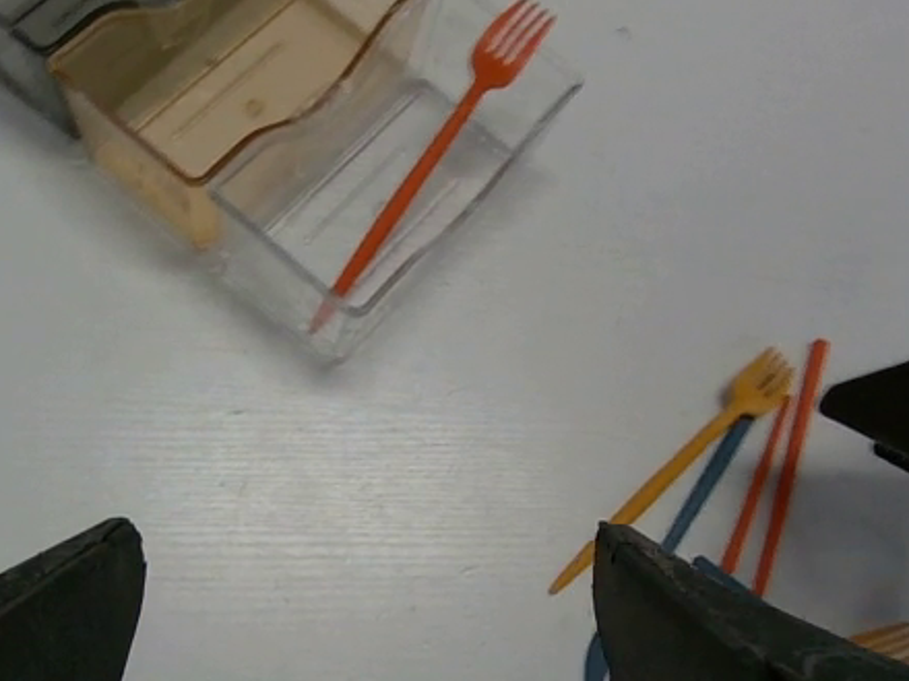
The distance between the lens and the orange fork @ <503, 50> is 35.4 cm.
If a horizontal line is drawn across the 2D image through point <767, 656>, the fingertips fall above it.
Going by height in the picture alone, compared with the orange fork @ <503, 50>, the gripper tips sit lower.
